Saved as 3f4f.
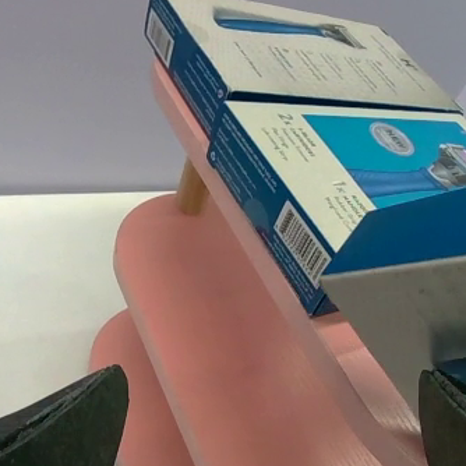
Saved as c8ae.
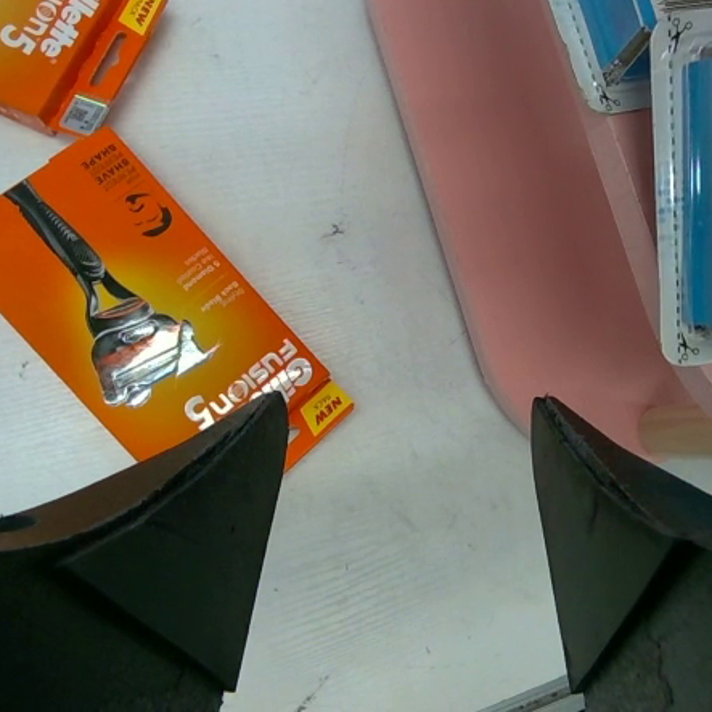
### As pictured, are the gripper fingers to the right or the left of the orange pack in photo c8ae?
right

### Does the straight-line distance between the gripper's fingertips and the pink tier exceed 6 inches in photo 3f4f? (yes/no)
No.

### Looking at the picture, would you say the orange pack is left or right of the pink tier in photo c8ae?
left

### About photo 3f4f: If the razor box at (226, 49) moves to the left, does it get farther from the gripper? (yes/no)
Yes.

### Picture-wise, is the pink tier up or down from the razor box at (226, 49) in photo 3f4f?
down

